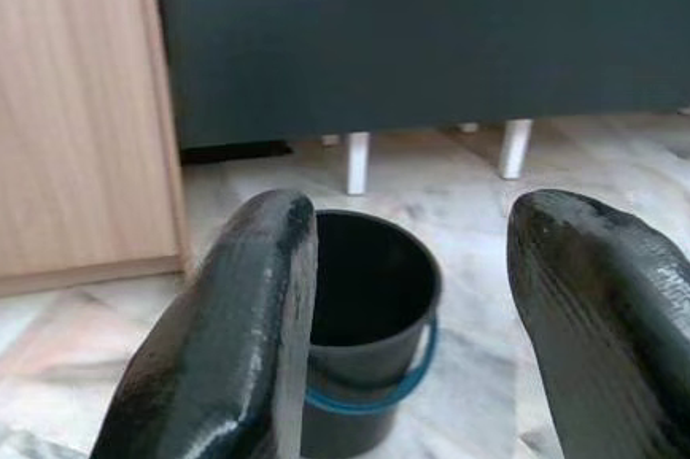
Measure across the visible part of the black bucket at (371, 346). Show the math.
Real size: about 32.6 cm
Edge pixels: (364, 452), (381, 219)
Apparent size = sqrt((381 - 364)^2 + (452 - 219)^2) = 234 px
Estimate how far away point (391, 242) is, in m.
0.923
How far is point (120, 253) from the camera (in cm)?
110.1
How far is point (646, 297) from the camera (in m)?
0.065
